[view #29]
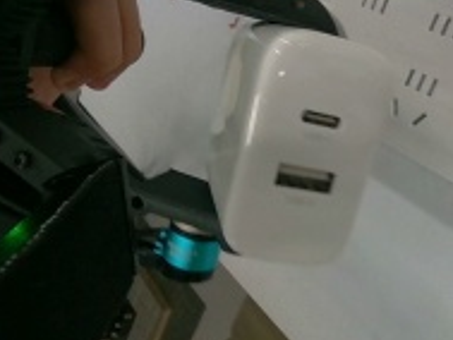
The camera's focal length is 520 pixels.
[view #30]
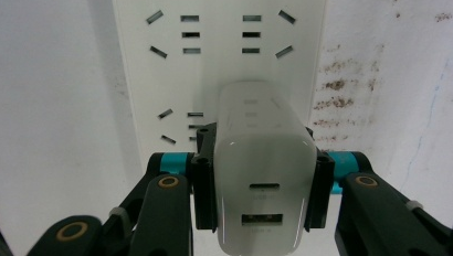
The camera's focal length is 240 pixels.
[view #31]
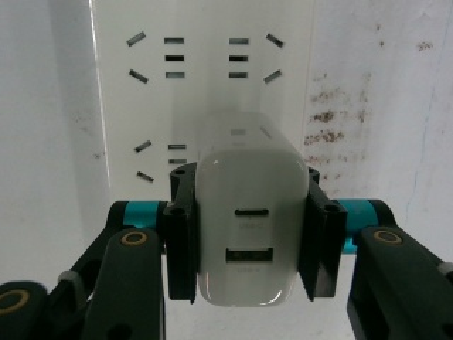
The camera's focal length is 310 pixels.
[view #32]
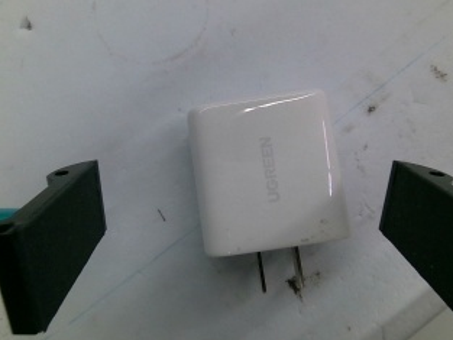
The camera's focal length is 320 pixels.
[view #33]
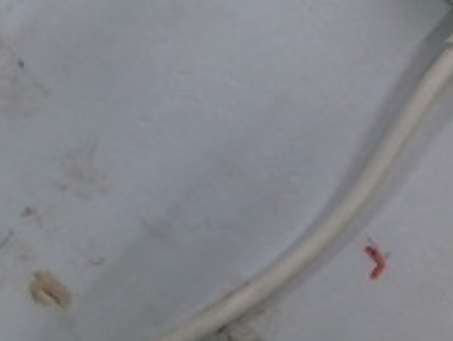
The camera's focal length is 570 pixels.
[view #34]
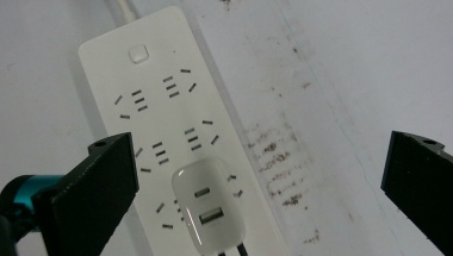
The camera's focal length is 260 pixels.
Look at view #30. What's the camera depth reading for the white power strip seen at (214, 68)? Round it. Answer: It's 4 in away.
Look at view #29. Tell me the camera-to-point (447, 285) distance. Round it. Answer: Estimated at 9 in.
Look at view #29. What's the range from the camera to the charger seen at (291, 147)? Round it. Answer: 4 in or so.
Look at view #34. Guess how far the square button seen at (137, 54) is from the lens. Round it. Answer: The camera is 8 in from the square button seen at (137, 54).
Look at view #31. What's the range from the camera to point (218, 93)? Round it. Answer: It's 5 in away.
